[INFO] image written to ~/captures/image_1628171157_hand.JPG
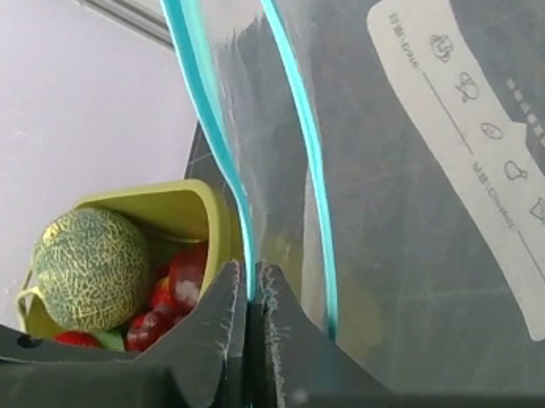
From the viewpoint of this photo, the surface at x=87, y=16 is eight hundred seventy-two millimetres away.
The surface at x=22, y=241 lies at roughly seven hundred seventy-two millimetres from the camera.
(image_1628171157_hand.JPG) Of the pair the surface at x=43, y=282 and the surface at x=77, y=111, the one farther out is the surface at x=77, y=111.
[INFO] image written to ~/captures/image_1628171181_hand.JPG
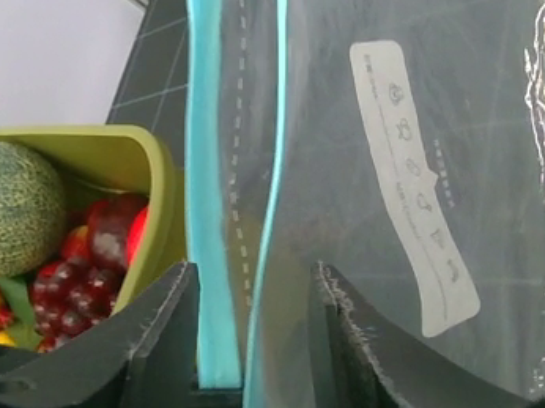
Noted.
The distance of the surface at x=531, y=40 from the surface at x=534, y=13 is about twenty-one millimetres.
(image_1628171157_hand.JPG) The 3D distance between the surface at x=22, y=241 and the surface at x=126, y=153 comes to one hundred ninety-one millimetres.
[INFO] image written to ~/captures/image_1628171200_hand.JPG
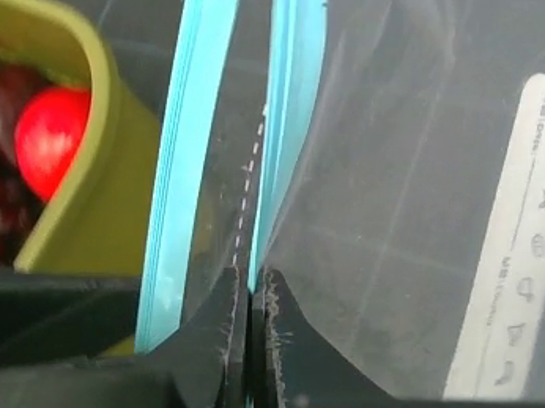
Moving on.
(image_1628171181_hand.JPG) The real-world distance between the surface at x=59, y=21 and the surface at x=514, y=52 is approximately six hundred twenty-seven millimetres.
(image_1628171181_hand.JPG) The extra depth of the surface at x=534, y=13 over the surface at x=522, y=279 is sixty millimetres.
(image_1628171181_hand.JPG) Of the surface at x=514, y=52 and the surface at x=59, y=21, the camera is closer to the surface at x=514, y=52.
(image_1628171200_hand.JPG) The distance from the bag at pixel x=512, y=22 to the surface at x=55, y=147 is three hundred eleven millimetres.
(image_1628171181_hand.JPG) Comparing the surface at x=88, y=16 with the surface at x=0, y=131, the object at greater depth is the surface at x=88, y=16.
